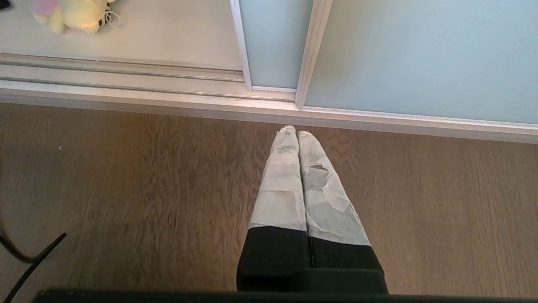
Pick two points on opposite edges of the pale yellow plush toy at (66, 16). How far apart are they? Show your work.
True span ~ 16.0 cm
Edge pixels: (34, 16), (104, 16)
Span in pixels = 104 - 34 = 70 px
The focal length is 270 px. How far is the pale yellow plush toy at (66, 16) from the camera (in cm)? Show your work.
Depth = focal length * true span / span in pixels = 270 * 16.0 / 70 = 61.7 cm
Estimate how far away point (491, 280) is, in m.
0.581
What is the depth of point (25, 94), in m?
0.629
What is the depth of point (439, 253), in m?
0.591
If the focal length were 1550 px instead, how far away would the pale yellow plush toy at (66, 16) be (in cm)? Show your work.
Depth = focal length * true span / span in pixels = 1550 * 16.0 / 70 = 354.3 cm
